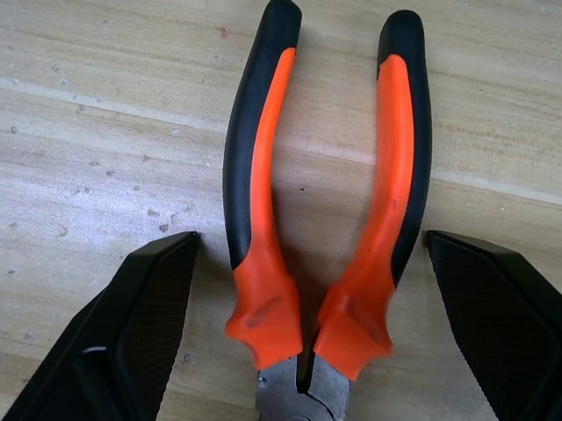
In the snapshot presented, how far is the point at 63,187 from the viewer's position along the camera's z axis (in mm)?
107

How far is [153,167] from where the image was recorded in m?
0.109

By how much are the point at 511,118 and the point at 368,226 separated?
6.6cm

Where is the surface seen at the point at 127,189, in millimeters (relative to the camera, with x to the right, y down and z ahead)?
(-47, -7, 108)

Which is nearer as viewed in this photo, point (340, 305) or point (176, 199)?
point (340, 305)

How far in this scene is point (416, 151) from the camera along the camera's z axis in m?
0.094

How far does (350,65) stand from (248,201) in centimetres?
6.1

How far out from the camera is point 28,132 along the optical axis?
0.358 feet

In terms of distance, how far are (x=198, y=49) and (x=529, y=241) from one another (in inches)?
4.89

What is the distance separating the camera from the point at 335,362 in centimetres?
8.4

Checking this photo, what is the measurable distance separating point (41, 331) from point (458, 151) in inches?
5.52

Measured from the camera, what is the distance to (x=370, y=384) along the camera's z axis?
0.330 ft

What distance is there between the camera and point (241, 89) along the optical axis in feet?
0.305

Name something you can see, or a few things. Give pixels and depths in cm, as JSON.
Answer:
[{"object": "orange-and-black pliers", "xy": [385, 202], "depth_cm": 9.3}]

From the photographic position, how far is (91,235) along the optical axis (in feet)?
0.346

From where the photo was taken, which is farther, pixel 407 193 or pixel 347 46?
pixel 347 46

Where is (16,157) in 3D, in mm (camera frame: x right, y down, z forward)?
(-82, -17, 108)
